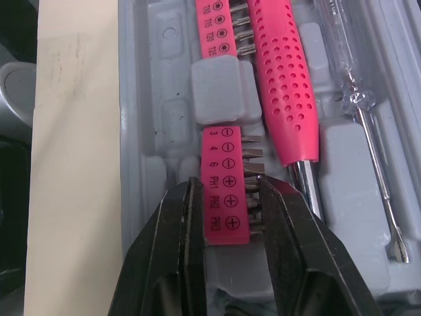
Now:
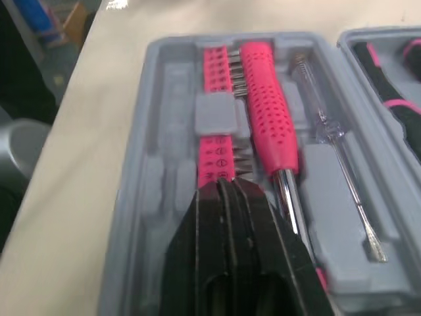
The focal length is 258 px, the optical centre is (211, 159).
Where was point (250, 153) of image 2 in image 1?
[261, 137]
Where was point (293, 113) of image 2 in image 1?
[315, 73]
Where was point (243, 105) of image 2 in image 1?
[251, 67]
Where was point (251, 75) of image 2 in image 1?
[260, 19]
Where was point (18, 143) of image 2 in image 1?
[10, 92]
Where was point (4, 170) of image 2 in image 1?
[8, 123]
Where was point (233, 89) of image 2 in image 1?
[238, 46]
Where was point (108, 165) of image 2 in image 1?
[104, 155]
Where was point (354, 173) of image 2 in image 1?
[385, 157]
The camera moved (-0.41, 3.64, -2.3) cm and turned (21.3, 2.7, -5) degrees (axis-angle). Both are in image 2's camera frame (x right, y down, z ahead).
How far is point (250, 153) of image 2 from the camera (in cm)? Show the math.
Match in image 1: (261, 137)
Lens distortion: small
Without the rotation = (261, 137) rotated by (-21.3, -2.7, 5) degrees = (248, 239)
Disparity in y = 239 - 153 = 86 px
Pixels from centre = 239 - 159 = 80 px
Depth = (focal length · move down - pixels from centre · move ahead) / disparity = (258 · 3.64 - 80 · (-2.3)) / 86 = (939.12 - (-184)) / 86 = 1123.12 / 86 = 13.1 cm
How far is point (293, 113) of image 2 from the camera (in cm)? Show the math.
Match in image 1: (315, 73)
Lens distortion: small
Without the rotation = (315, 73) rotated by (-21.3, -2.7, 5) degrees = (299, 181)
Disparity in y = 181 - 113 = 68 px
Pixels from centre = 181 - 159 = 22 px
Depth = (focal length · move down - pixels from centre · move ahead) / disparity = (258 · 3.64 - 22 · (-2.3)) / 68 = (939.12 - (-50.6)) / 68 = 989.72 / 68 = 14.6 cm
